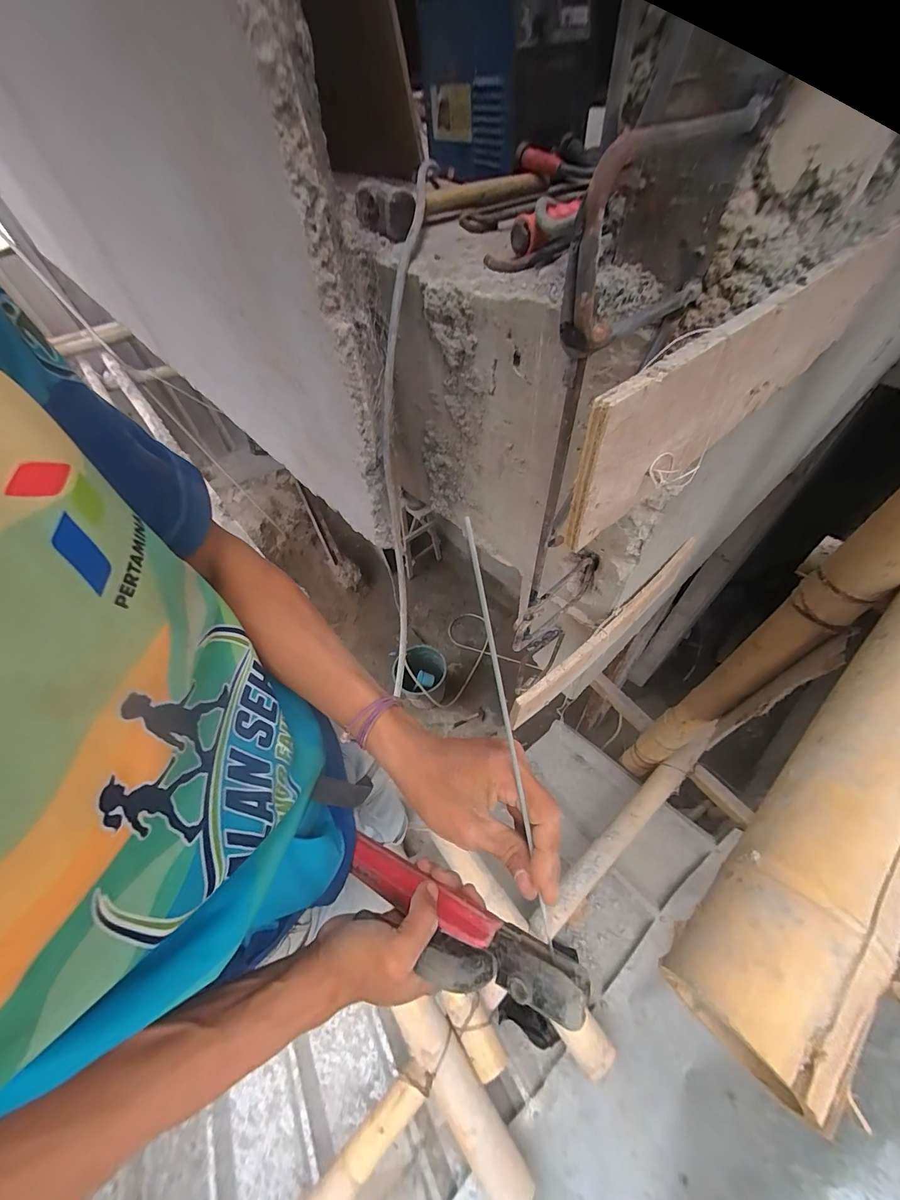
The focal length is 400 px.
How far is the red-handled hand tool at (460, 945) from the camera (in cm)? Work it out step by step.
Opposite edges: (350, 872), (588, 1012)
True size across the line of sight ≈ 21.5 cm
Size in pixels = √((588 - 350)² + (1012 - 872)²) = 276 px
Distance from the camera = focal length · true size / size in pixels = 400 · 21.5 / 276 = 31.2 cm
